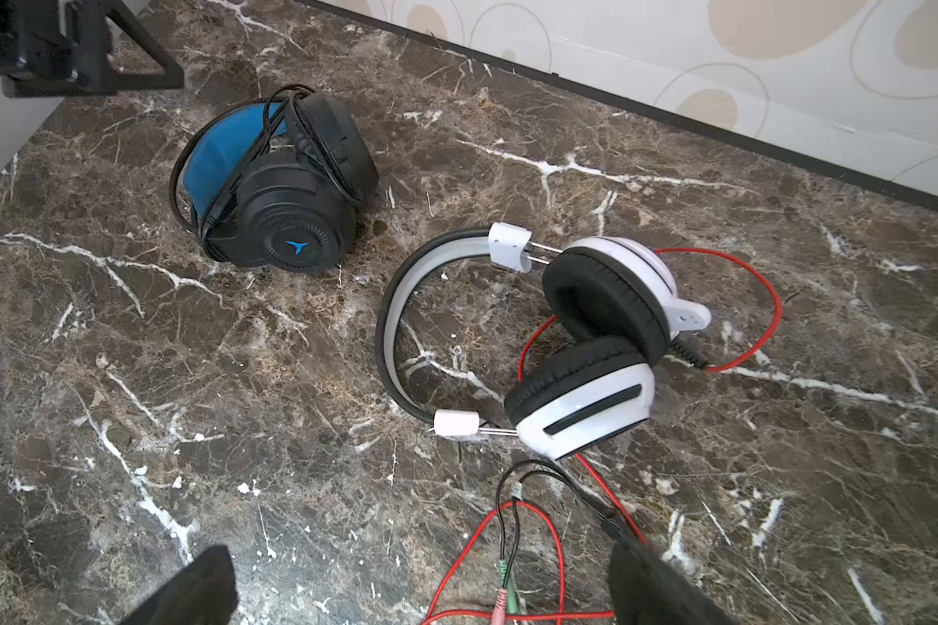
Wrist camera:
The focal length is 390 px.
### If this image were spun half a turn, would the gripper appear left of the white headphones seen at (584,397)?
No.

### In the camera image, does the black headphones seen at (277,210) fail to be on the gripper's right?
Yes.

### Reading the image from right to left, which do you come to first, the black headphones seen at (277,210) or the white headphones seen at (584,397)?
The white headphones.

